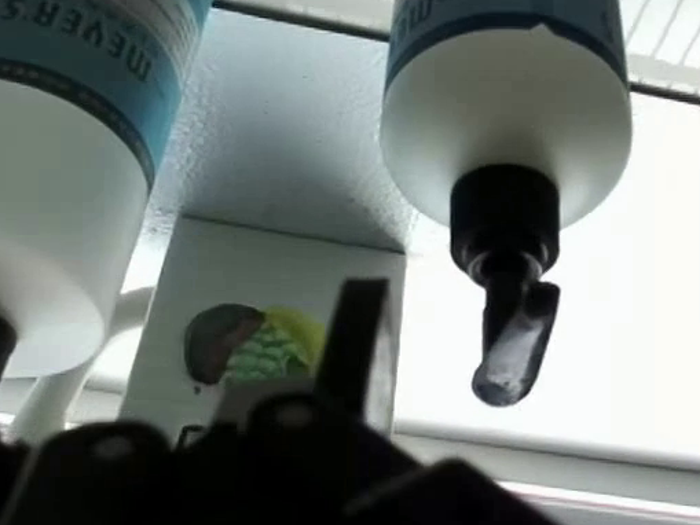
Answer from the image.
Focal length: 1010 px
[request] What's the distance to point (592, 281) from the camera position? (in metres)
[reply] 0.484 m
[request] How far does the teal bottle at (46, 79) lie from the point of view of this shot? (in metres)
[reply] 0.236 m
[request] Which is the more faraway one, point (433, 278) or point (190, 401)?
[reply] Point (433, 278)
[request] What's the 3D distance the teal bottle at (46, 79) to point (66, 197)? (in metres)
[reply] 0.029 m
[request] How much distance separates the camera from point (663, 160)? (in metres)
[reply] 0.412 m
